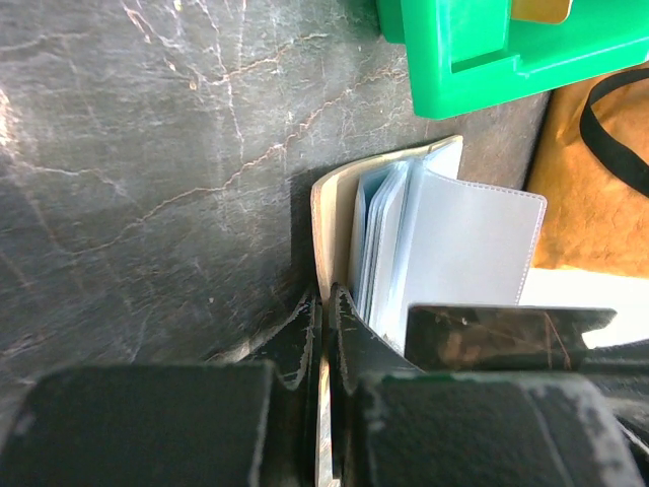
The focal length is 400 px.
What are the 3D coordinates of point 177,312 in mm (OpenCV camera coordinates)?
(-38, 17, 100)

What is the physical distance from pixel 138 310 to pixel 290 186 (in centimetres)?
5.6

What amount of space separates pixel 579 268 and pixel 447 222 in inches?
19.18

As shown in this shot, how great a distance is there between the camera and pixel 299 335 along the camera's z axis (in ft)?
0.317

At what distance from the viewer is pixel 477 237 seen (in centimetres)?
18.2

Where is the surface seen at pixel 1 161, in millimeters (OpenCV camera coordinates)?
(-51, -13, 61)

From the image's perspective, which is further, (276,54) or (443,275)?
(443,275)

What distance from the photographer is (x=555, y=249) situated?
557mm

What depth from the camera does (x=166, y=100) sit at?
0.080m

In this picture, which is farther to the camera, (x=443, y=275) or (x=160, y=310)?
(x=443, y=275)

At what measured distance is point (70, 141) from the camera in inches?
2.67

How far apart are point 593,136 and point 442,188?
386 millimetres

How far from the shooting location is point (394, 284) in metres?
0.189

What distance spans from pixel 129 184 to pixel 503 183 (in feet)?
1.342

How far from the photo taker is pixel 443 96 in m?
0.113

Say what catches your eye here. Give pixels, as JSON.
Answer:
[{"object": "dark glossy rectangle", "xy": [507, 335]}]

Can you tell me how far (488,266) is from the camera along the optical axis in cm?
18.5

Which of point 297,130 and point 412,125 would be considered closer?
point 297,130
